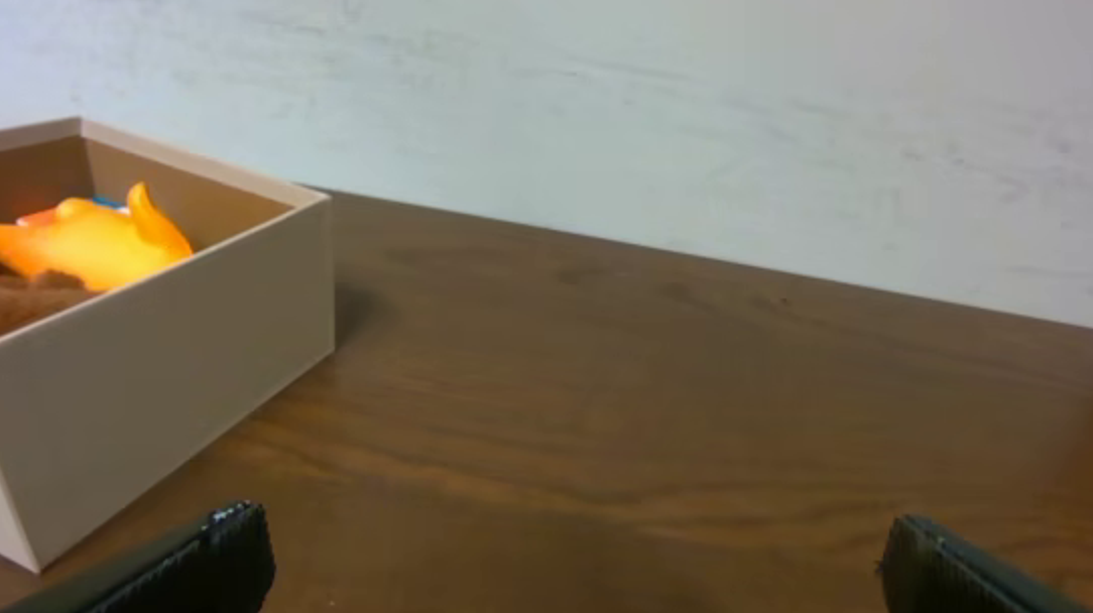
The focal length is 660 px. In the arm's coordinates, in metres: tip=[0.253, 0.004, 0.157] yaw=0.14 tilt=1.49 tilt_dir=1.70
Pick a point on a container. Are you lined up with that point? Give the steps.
Container: at (154, 382)
Going straight down, the gripper lands: below the picture
Gap right in the picture ≈ -0.171 m
Gap up in the picture ≈ 0.168 m
Picture right, in the arm's axes = (cos(yaw), sin(yaw)) = (cos(0.14), sin(0.14)) = (0.990, 0.140)
Picture up, in the arm's axes = (-sin(yaw), cos(yaw)) = (-0.140, 0.990)
Move = gap right × picture right + gap up × picture up = -0.171 × (0.990, 0.140) + 0.168 × (-0.140, 0.990) = (-0.193, 0.142) m
Target = tip + move = (0.253, 0.004) + (-0.193, 0.142) = (0.060, 0.146) m
Distance to move = √((-0.193)² + 0.142²) = 0.240 m
Lined up (within 0.02 m)? 0.240 ≥ 0.02, so no
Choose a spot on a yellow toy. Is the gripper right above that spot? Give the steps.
Yellow toy: at (81, 242)
Going straight down, the gripper lands: below the picture
Gap right in the picture ≈ -0.247 m
Gap up in the picture ≈ 0.247 m
Picture right, in the arm's axes = (cos(yaw), sin(yaw)) = (cos(0.14), sin(0.14)) = (0.990, 0.140)
Picture up, in the arm's axes = (-sin(yaw), cos(yaw)) = (-0.140, 0.990)
Move = gap right × picture right + gap up × picture up = -0.247 × (0.990, 0.140) + 0.247 × (-0.140, 0.990) = (-0.279, 0.210) m
Target = tip + move = (0.253, 0.004) + (-0.279, 0.210) = (-0.026, 0.214) m
Distance to move = √((-0.279)² + 0.210²) = 0.349 m
Lined up (within 0.02 m)? 0.349 ≥ 0.02, so no
